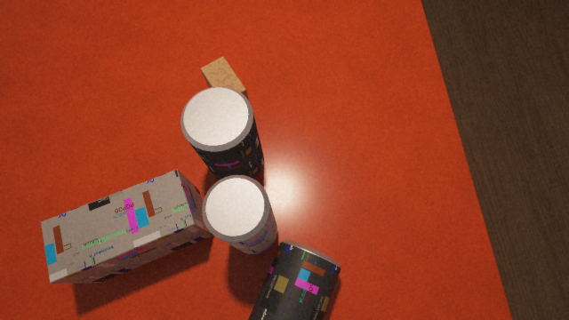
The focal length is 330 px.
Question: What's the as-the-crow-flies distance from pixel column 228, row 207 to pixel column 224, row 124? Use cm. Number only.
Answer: 8

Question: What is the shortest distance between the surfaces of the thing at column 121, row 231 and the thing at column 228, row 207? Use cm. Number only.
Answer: 2

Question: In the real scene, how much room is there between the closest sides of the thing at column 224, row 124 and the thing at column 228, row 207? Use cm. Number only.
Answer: 3

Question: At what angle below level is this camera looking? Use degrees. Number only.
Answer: 70

